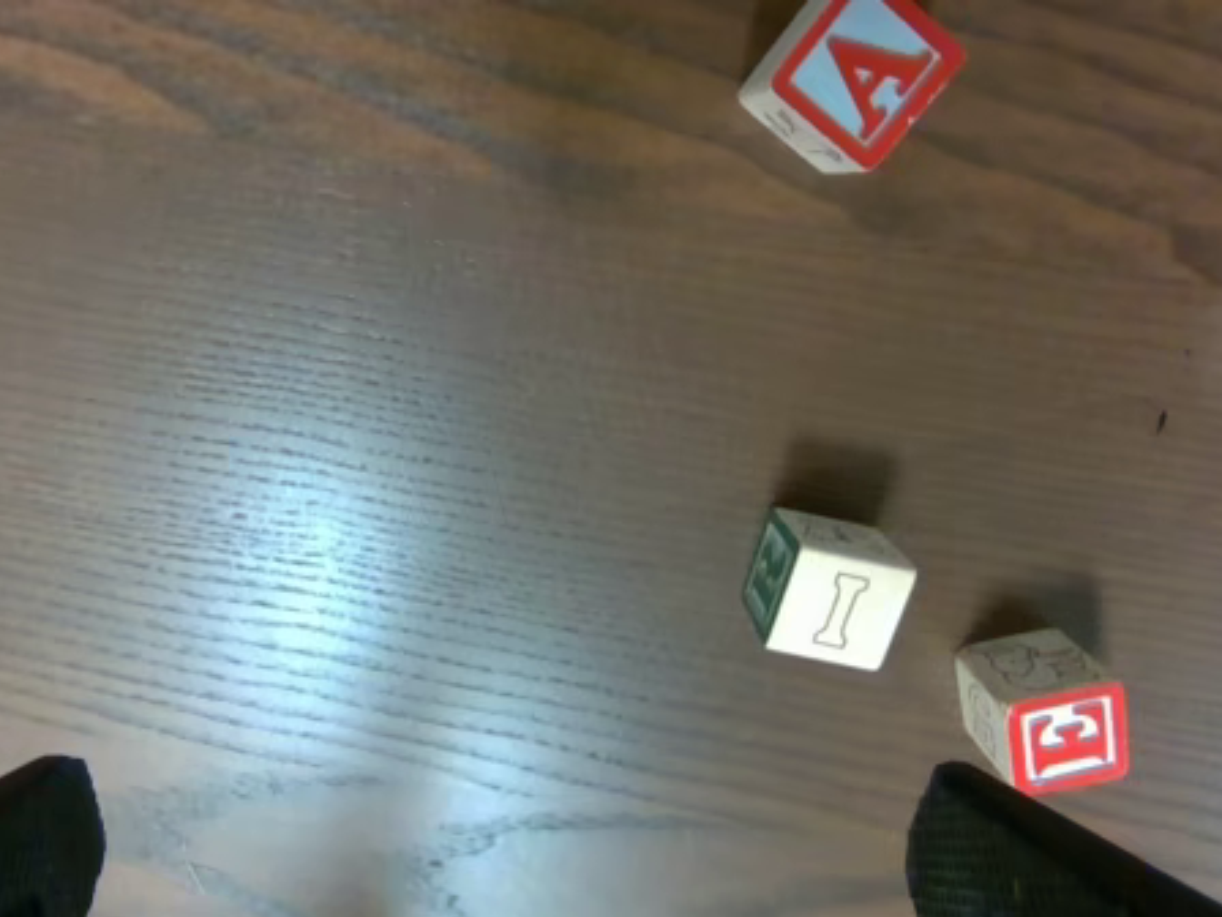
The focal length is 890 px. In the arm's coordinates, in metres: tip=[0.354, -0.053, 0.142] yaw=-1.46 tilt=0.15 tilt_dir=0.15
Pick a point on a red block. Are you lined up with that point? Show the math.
Red block: at (1040, 713)
Spot straight below the gripper: (498, 448)
Offset right in the image: about 0.141 m
Offset up in the image: about -0.061 m
Image right, in the arm's axes = (cos(yaw), sin(yaw)) = (cos(-1.46), sin(-1.46)) = (0.111, -0.994)
Image up, in the arm's axes = (-sin(yaw), cos(yaw)) = (0.994, 0.111)
Move = offset right * image right + offset up * image up = 0.141 * (0.111, -0.994) + (-0.061) * (0.994, 0.111) = (-0.045, -0.147) m
New position = tip + move = (0.354, -0.053) + (-0.045, -0.147) = (0.309, -0.200) m
Distance to move = sqrt((-0.045)^2 + (-0.147)^2) = 0.154 m
Lined up (within 0.02 m)? 0.154 >= 0.02, so no
